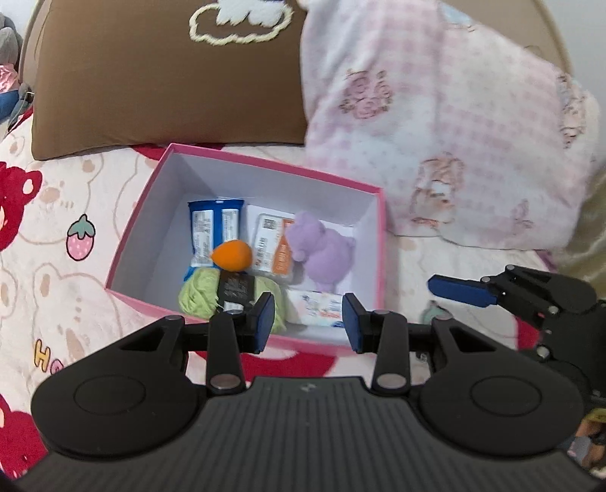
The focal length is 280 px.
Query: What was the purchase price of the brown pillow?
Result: The price of the brown pillow cannot be determined from the photo.
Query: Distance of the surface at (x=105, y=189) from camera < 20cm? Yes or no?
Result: no
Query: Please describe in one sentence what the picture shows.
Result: A black gripper is positioned before an open box of small items, which rests on a patterned bed cover in front of two pillows.
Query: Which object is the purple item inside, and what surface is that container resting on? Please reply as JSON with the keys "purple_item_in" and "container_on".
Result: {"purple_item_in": "open box with pink edges", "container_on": "patterned bed cover"}
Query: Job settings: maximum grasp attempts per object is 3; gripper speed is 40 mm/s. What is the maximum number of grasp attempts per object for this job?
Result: 3 attempts.
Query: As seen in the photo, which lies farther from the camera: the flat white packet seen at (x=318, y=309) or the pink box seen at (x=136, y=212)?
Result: the flat white packet
